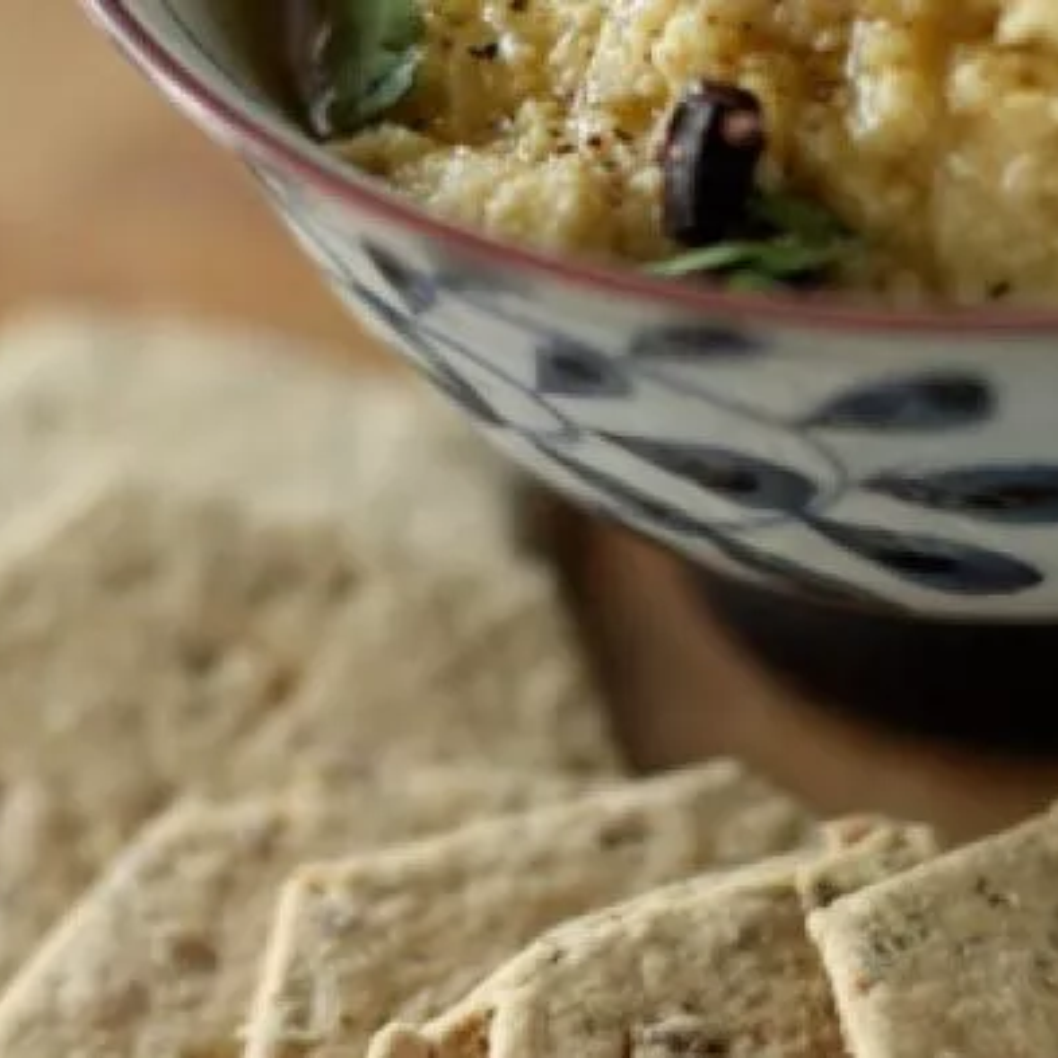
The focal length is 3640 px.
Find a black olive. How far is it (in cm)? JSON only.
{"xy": [712, 162], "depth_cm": 30.5}
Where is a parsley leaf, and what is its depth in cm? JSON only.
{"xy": [771, 251], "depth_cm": 30.6}
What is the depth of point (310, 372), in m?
0.441
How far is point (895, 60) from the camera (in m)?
0.308
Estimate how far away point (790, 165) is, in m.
0.314
